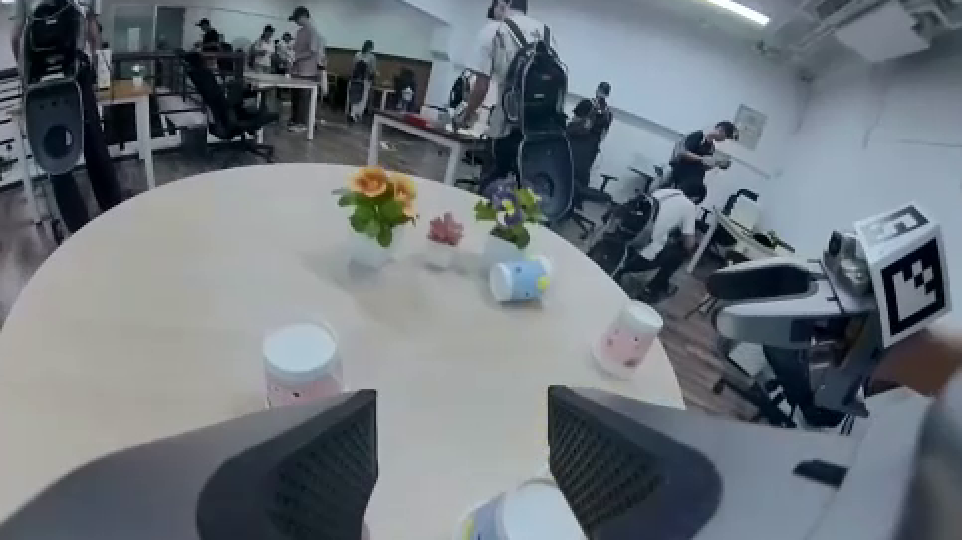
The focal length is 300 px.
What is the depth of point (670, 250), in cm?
203.6
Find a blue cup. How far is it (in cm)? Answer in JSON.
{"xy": [516, 279], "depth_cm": 41.5}
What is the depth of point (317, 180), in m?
0.668
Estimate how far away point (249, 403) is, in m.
0.210
